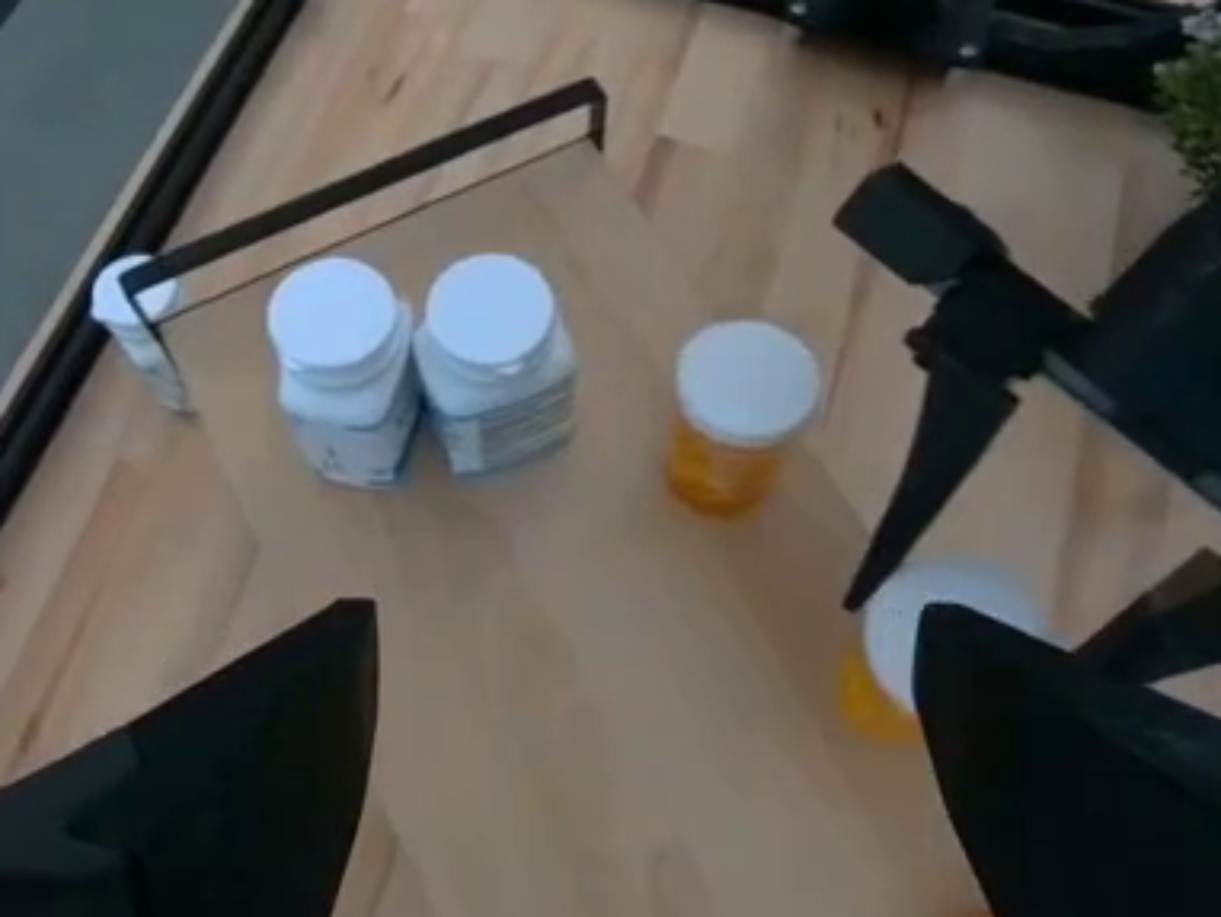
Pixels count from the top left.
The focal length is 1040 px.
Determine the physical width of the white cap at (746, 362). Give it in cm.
4.4 cm or so.
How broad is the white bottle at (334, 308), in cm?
The white bottle at (334, 308): about 4.0 cm.
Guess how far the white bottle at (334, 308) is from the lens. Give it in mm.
Roughly 313 mm from the viewpoint.
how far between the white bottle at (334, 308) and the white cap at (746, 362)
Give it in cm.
The distance is about 12.8 cm.
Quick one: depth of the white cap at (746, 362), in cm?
I'd say 32.5 cm.
